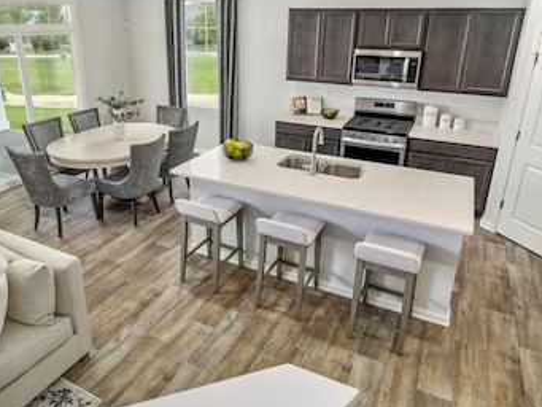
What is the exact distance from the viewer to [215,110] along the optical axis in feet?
20.9

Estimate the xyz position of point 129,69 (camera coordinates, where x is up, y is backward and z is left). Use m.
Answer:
(2.19, -6.62, 2.30)

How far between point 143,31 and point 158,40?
29 centimetres

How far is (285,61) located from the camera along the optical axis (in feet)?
18.4

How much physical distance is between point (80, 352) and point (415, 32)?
4.39 metres

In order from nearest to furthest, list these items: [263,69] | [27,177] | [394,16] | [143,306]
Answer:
[143,306] < [27,177] < [394,16] < [263,69]

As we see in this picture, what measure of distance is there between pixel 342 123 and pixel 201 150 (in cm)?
253

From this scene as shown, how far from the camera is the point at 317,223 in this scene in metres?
3.19

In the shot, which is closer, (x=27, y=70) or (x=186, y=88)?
(x=27, y=70)

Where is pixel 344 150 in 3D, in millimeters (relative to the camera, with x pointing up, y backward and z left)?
(645, -4998, -846)

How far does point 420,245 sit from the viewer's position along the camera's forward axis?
295cm

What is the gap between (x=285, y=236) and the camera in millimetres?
3009

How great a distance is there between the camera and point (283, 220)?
317 cm

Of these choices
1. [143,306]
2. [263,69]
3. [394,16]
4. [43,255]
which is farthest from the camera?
[263,69]

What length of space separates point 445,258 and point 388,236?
0.42 metres

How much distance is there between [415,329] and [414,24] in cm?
323

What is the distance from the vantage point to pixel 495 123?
4835mm

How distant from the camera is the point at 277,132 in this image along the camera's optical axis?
5372 millimetres

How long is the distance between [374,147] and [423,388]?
2731mm

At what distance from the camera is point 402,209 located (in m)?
2.87

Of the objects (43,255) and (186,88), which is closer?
(43,255)

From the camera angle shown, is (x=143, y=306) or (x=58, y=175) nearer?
(x=143, y=306)

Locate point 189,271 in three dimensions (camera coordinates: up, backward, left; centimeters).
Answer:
(-57, -372, 71)
